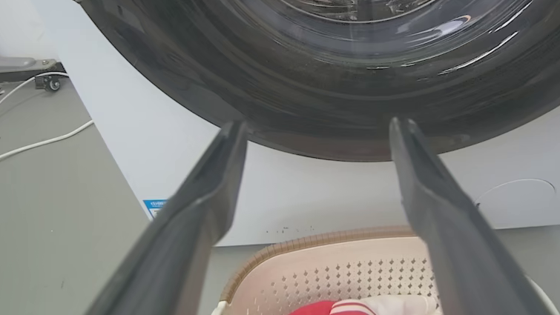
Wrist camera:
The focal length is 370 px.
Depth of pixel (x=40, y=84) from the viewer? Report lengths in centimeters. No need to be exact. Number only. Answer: 103
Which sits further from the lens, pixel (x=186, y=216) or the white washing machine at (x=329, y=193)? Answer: white washing machine at (x=329, y=193)
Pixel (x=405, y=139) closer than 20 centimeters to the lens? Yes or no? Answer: yes
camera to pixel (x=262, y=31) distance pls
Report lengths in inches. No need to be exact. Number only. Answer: 13
